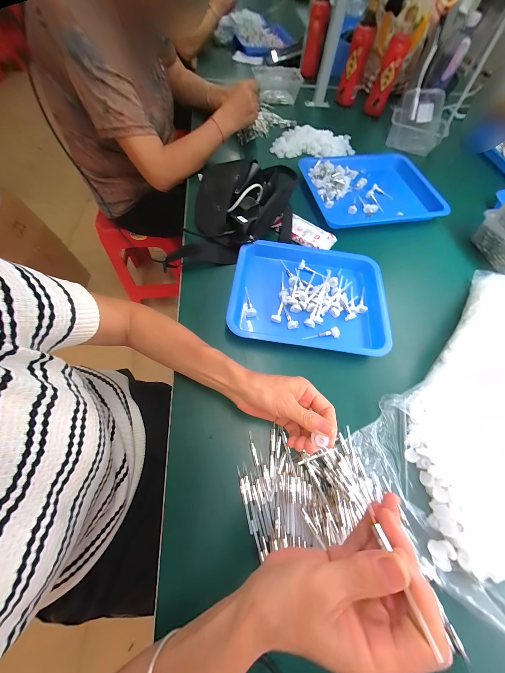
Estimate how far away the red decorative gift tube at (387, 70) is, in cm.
72.6
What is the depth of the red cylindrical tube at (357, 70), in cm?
73.2
